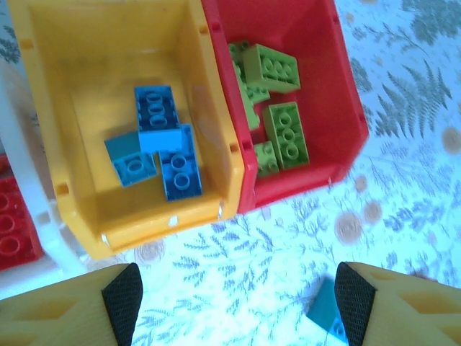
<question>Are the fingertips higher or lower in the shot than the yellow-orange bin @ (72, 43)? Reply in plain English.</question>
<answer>In the shot, the fingertips appear lower than the yellow-orange bin @ (72, 43).</answer>
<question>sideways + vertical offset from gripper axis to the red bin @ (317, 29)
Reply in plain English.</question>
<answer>The sideways and vertical offset from the gripper's axis to the red bin @ (317, 29) is 7.6 centimetres to the right and 7.9 centimetres up.</answer>
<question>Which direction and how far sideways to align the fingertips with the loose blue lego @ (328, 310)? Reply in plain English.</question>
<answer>Centering the tool tip on the loose blue lego @ (328, 310) calls for a sideways translation of 9.7 centimetres to the right.</answer>
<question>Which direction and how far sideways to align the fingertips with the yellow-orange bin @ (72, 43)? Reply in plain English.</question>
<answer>Centering the tool tip on the yellow-orange bin @ (72, 43) calls for a sideways translation of 12.5 centimetres to the left.</answer>
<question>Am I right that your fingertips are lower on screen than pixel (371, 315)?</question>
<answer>No.</answer>
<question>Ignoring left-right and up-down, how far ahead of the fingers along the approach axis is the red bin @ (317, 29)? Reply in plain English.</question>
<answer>Projected onto the approach axis, the distance from the fingertips to the red bin @ (317, 29) comes to 22.4 centimetres.</answer>
